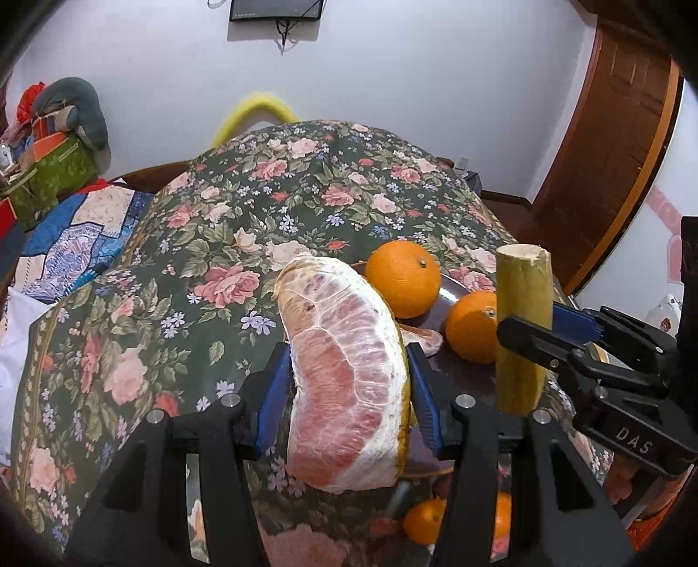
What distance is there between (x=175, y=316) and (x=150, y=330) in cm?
2.6

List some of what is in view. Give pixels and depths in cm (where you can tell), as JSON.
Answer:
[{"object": "wooden door", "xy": [610, 152]}, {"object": "peeled pomelo wedge", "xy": [344, 374], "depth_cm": 9.9}, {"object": "dark round plate", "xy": [453, 287], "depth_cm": 24.9}, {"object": "floral cloth", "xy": [261, 227], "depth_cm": 30.9}]

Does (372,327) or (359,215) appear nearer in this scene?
(372,327)

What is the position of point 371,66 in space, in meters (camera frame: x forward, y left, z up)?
(1.003, -0.107, 1.051)

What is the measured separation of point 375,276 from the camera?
0.209m

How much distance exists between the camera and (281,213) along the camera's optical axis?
0.326 m

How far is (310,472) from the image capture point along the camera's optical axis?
87 mm

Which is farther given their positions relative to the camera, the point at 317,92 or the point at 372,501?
the point at 317,92

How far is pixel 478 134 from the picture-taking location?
140.3 cm

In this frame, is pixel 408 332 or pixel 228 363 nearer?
pixel 228 363

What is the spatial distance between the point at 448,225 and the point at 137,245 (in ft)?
1.581

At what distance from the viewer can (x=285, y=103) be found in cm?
106.6

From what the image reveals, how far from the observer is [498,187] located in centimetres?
179.4

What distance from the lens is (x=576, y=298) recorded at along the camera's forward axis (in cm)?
103.0

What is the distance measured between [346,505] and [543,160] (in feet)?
8.111

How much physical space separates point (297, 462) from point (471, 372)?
16.8 cm

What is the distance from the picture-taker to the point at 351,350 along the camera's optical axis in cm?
10.4

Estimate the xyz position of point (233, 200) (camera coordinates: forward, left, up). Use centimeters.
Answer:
(36.0, 17.3, 12.0)
